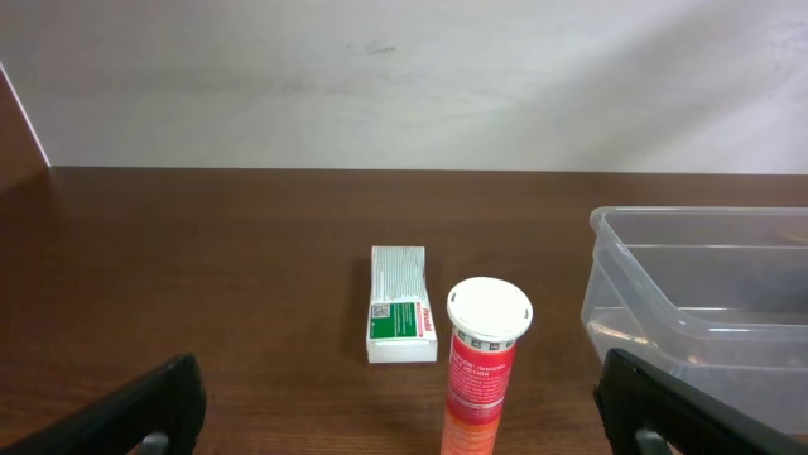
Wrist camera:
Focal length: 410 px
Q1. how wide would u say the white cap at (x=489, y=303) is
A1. 0.033 m.

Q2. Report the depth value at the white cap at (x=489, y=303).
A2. 0.164 m.

